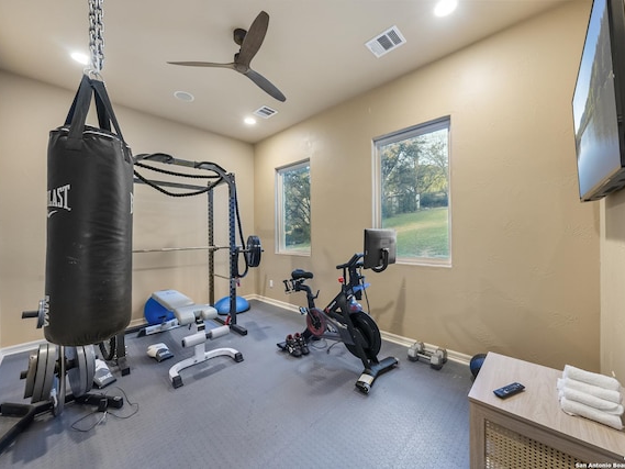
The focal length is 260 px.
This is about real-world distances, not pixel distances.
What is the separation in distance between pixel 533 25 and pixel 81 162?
322 cm

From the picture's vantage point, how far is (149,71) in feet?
9.27

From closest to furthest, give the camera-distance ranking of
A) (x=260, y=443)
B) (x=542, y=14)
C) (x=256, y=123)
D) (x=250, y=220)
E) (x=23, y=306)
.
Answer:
(x=260, y=443), (x=542, y=14), (x=23, y=306), (x=256, y=123), (x=250, y=220)

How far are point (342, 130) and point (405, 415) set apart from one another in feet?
10.5

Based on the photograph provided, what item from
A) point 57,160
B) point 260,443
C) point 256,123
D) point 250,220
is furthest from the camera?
point 250,220

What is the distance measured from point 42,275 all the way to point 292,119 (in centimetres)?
371

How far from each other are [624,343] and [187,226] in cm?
466

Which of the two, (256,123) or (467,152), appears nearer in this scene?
(467,152)

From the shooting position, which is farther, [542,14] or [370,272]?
[370,272]

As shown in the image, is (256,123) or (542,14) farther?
(256,123)

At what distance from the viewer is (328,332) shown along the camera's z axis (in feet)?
8.45

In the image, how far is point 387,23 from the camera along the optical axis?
2161 millimetres

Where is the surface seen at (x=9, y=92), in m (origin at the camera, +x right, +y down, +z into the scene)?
(-3.27, -1.53, 2.85)

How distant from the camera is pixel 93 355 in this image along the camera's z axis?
195 cm

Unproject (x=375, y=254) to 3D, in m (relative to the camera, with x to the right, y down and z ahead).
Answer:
(0.55, 0.17, 2.20)

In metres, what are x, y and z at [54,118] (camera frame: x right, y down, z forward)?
(-3.04, -1.38, 3.10)

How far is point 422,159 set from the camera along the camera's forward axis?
2.83 m

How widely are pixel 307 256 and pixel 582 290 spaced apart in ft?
9.86

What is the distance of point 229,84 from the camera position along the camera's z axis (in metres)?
3.05

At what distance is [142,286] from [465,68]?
185 inches

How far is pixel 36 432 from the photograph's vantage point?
66.6 inches

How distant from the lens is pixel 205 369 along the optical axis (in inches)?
95.7

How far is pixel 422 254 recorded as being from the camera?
2816mm
